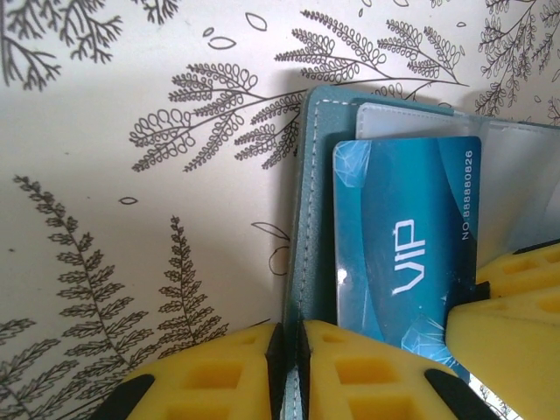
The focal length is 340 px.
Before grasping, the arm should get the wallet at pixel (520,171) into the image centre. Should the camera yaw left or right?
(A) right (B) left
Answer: A
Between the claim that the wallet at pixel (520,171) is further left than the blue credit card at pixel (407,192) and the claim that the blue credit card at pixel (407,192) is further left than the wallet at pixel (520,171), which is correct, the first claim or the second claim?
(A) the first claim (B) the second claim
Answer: B
